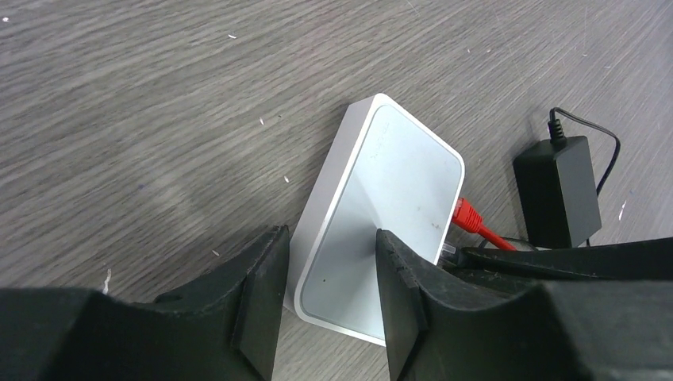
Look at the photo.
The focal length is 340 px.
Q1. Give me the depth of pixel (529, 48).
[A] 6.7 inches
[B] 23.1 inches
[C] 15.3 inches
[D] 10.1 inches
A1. D

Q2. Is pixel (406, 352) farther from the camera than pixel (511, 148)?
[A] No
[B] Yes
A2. A

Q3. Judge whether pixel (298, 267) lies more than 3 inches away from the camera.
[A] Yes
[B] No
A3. A

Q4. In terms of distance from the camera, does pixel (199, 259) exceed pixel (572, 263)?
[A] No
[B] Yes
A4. A

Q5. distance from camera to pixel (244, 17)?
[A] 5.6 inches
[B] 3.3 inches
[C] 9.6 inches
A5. A

